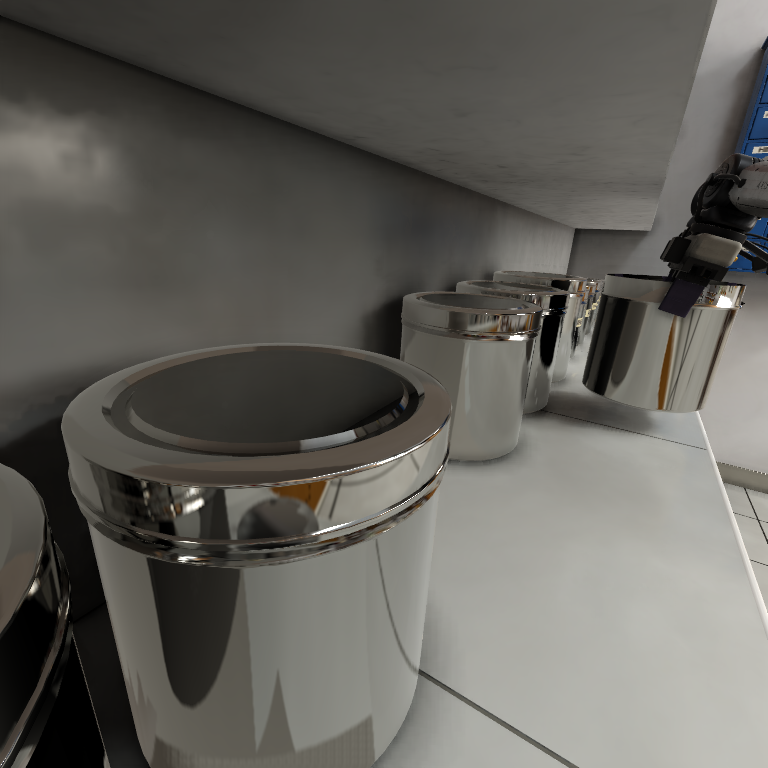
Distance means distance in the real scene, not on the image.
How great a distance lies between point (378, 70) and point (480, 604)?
0.42m

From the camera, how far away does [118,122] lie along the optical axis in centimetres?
27.7

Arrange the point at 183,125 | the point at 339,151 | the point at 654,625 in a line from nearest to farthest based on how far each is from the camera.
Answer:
the point at 183,125 < the point at 654,625 < the point at 339,151

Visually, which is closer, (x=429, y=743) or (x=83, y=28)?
(x=83, y=28)

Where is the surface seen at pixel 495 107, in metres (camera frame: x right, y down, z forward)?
(0.089, -0.220, 0.322)

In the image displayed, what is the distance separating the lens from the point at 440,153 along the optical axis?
50.0 cm

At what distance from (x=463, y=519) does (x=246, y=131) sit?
0.45 meters

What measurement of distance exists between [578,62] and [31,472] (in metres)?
0.43

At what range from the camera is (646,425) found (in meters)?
0.76

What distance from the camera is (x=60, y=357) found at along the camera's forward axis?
0.911 feet

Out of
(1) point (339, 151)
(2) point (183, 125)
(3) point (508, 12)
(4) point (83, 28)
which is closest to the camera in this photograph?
(3) point (508, 12)

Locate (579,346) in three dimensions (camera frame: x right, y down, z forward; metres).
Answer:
(0.654, -0.125, 1.357)

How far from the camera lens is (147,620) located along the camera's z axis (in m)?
0.18

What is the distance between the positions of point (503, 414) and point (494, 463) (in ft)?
0.25

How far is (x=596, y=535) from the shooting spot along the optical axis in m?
0.46

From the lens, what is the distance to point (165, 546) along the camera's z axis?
0.16 metres

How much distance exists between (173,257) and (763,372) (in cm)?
239.5

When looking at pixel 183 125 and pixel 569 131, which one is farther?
pixel 569 131

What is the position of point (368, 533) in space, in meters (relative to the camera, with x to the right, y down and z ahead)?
(-0.007, 0.065, 0.176)

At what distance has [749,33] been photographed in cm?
158.0

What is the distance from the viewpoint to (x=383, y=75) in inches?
10.69

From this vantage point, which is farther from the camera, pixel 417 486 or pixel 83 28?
pixel 83 28

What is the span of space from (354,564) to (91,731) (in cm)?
10.7
